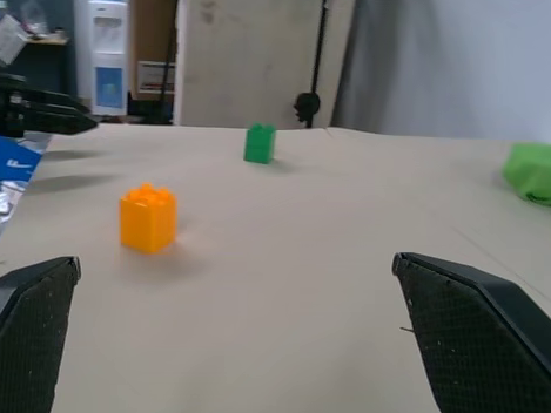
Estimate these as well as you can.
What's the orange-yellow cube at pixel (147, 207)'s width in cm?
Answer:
4.2 centimetres.
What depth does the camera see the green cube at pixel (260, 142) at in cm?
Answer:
57.0 centimetres.
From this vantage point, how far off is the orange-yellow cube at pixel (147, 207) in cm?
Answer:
33.8 centimetres.
